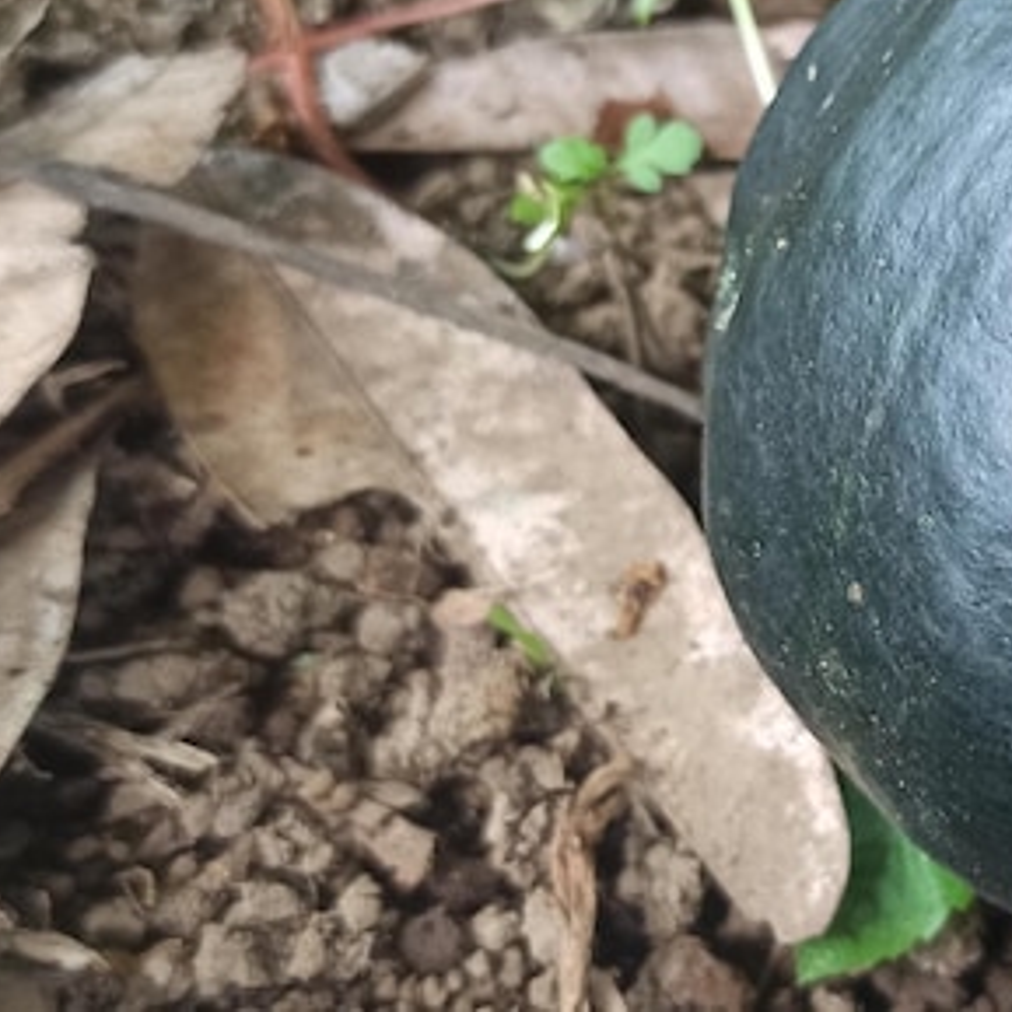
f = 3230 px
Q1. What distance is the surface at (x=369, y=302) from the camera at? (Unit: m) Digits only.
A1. 0.474

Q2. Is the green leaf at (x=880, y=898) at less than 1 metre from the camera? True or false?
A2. True.

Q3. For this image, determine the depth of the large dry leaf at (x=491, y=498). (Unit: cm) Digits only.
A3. 46.2

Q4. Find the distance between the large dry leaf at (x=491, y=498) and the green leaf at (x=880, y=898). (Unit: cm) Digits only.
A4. 8.0

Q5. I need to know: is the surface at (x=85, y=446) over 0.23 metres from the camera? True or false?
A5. True.

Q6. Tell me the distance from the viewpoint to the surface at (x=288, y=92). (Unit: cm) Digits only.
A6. 50.5

